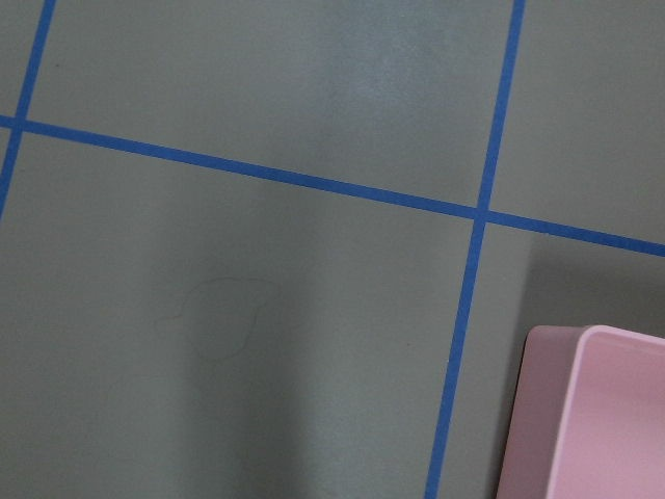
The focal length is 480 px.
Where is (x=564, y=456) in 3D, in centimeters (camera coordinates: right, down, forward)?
(19.0, 17.2, 39.4)

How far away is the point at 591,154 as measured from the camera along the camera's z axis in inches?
16.06

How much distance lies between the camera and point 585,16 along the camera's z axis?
1.360 feet

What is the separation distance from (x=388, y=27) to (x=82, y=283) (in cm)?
34.0

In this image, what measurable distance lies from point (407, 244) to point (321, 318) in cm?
9.5

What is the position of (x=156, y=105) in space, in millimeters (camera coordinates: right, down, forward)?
(-152, -122, 412)

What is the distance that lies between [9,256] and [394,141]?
341 millimetres

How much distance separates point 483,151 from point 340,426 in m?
0.261

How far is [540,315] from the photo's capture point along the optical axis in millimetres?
401

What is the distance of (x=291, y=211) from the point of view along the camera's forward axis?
407 mm

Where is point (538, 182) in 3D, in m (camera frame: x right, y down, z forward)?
(0.174, -0.056, 0.407)

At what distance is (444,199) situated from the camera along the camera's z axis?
407 millimetres

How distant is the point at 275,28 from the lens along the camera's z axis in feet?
1.363

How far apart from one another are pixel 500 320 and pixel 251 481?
0.804 ft

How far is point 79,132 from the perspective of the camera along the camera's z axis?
0.412m

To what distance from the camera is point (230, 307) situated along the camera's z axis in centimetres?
40.3

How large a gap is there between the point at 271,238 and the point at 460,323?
174 millimetres

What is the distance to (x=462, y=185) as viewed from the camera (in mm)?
407
